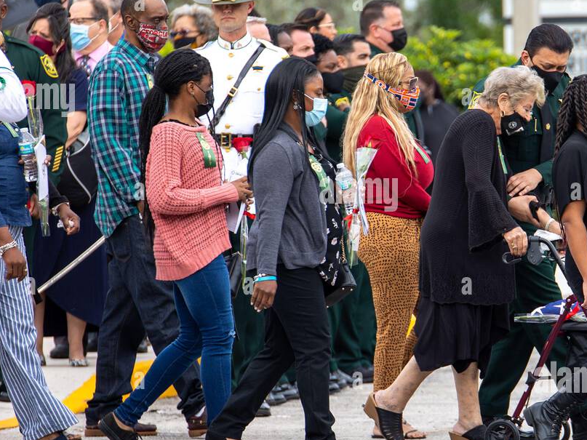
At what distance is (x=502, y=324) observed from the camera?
7.33 m

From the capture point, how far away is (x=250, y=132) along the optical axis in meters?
8.37

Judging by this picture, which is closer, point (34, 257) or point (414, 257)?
point (414, 257)

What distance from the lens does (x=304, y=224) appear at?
22.2 ft

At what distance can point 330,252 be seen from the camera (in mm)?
6928

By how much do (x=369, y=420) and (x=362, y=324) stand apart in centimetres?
165

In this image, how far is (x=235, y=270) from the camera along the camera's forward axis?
783cm

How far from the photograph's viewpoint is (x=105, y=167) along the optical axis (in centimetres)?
764

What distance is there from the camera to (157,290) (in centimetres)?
765

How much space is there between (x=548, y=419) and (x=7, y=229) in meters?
2.53

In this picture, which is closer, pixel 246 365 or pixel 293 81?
pixel 293 81

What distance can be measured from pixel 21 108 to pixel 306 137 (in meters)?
1.29

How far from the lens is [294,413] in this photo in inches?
346

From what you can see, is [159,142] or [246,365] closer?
[159,142]

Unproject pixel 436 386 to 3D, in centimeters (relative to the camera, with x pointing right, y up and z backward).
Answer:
(92, -107, -998)

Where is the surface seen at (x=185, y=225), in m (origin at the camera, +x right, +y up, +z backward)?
(-0.47, -0.02, -6.90)

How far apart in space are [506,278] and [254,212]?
4.88ft

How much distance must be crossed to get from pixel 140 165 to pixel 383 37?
2.87 metres

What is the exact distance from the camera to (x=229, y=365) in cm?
708

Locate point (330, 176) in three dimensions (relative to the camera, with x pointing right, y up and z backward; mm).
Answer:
(169, 199, -7113)

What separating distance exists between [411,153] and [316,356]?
4.86 feet
